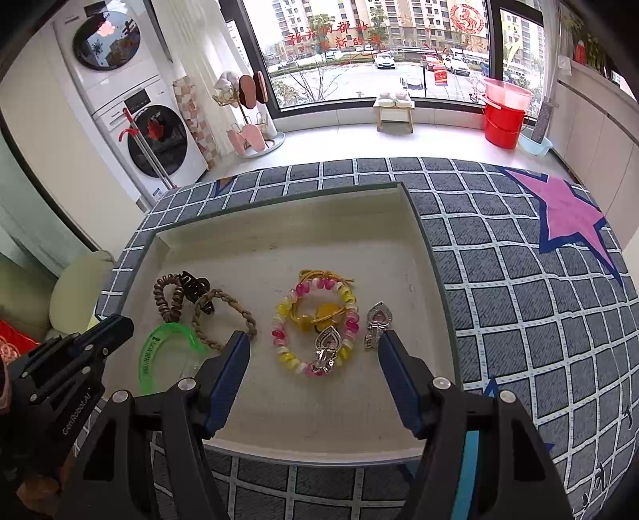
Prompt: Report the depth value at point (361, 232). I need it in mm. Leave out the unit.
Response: 219

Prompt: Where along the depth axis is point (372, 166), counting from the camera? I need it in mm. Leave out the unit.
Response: 279

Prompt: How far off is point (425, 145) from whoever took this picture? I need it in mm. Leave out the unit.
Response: 1253

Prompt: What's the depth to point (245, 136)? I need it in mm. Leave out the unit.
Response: 1452

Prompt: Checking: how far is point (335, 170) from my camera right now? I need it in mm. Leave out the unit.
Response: 288

